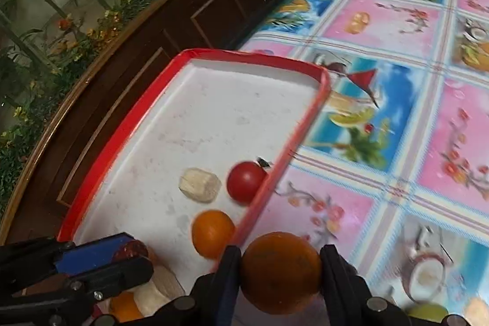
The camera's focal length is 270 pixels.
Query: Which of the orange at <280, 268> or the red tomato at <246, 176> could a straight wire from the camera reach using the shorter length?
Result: The orange.
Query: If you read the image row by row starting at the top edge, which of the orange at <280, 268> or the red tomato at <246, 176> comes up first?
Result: The red tomato.
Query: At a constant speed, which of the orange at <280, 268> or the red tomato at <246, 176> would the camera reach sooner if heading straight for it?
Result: The orange.
